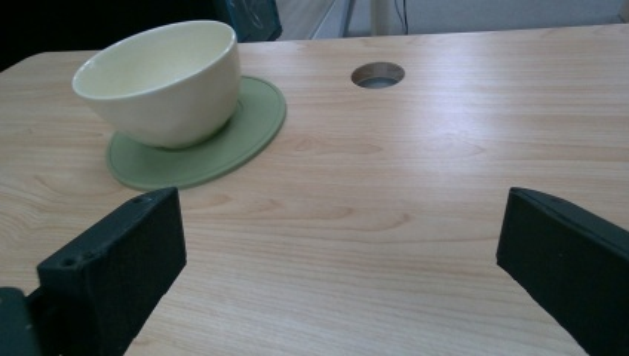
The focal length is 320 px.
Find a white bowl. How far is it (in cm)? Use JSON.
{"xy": [169, 71], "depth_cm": 29.6}
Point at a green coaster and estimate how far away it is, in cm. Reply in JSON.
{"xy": [149, 168], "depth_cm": 25.2}
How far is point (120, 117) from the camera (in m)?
0.213
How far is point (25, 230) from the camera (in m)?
0.230
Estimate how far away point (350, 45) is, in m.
0.356
